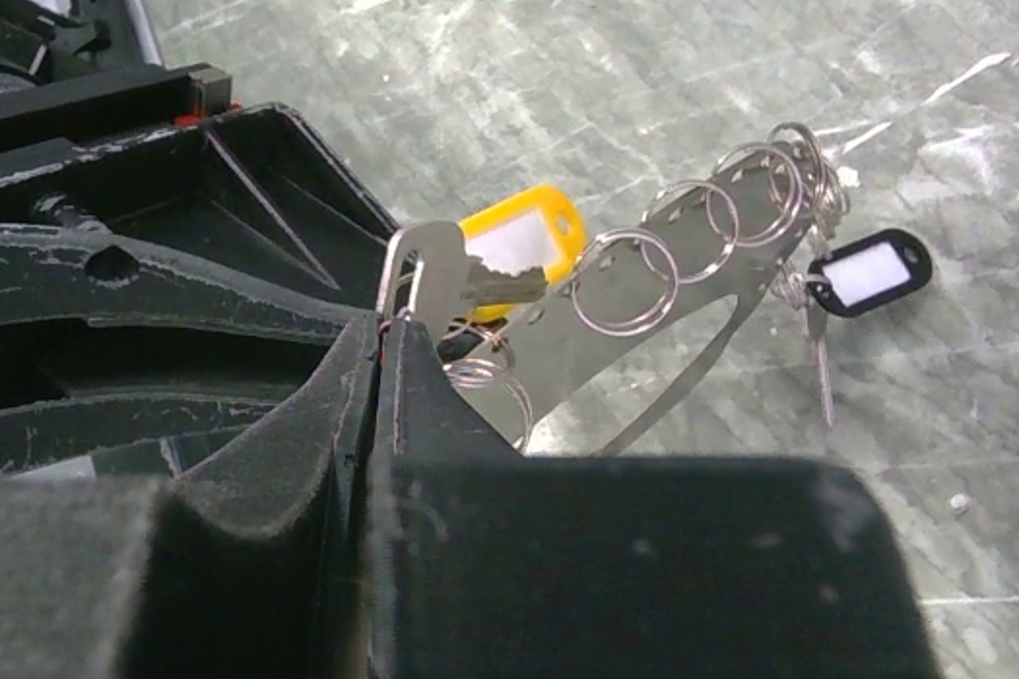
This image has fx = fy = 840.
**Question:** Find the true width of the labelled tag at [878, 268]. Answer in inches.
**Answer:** 0.8 in.

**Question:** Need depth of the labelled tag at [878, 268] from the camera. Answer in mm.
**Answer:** 258 mm.

